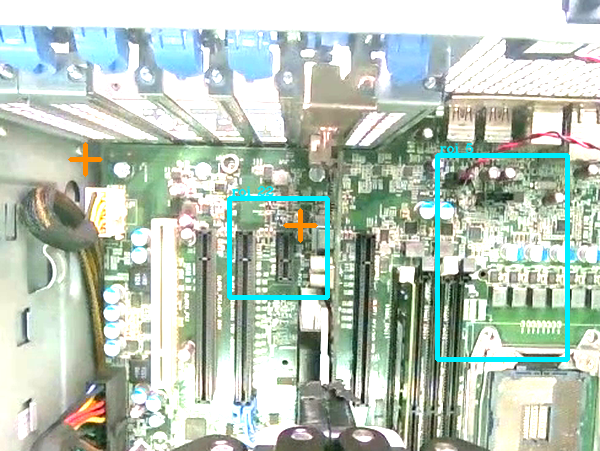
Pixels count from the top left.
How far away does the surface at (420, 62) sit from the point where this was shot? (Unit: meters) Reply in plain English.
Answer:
Roughly 0.13 meters.
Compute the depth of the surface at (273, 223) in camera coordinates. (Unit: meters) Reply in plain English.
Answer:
The surface at (273, 223) sits about 0.25 meters away.
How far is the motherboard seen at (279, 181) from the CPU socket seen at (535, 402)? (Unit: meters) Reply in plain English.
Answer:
Straight line: 0.18 meters.
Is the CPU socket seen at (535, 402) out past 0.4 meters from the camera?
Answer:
nope
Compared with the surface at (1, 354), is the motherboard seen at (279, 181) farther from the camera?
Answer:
yep
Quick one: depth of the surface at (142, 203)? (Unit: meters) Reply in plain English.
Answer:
It's 0.25 meters away.
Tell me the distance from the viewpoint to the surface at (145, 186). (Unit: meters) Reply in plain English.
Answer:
0.25 meters, roughly.
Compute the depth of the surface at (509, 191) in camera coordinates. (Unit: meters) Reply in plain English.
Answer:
Roughly 0.25 meters from the viewpoint.
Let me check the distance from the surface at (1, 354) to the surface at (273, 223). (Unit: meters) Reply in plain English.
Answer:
Estimated: 0.13 meters.
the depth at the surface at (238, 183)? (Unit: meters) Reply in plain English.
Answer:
It's 0.25 meters away.
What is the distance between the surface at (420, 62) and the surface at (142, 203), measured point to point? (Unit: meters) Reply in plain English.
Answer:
Just about 0.17 meters.
